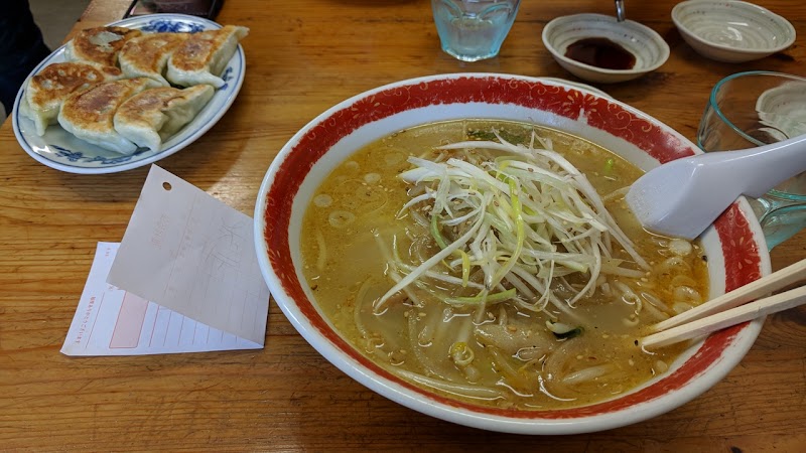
What is the depth value of the paper order slip at pixel (173, 280)? 26.0 cm
Looking at the picture, what's the actual width of the paper order slip at pixel (173, 280)? 7.1 cm
Compute the real length of the soy sauce in dish at pixel (600, 53). 5.0 cm
Give the 3D distance separating the blue and white floral plate at pixel (112, 161) and the paper order slip at pixel (173, 280). 13.2 cm
I want to know how far the blue and white floral plate at pixel (112, 161) is from the camera. 35.5 cm
